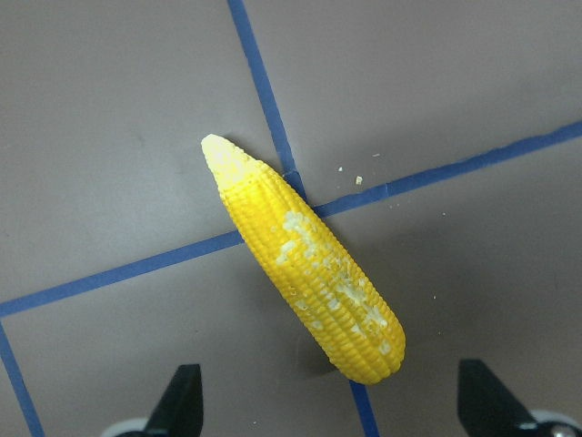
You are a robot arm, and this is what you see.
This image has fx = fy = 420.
As far as I can tell, the spot at pixel (169, 66) is 283 mm from the camera.
As far as I can tell, the spot at pixel (192, 338) is 304 mm from the camera.
As far as I can tell, the spot at pixel (227, 377) is 306 mm from the camera.
As far as I can tell, the spot at pixel (194, 17) is 279 mm from the camera.
As far as I can tell, the spot at pixel (296, 276) is 250 mm from the camera.
As far as I can tell, the spot at pixel (494, 363) is 301 mm from the camera.
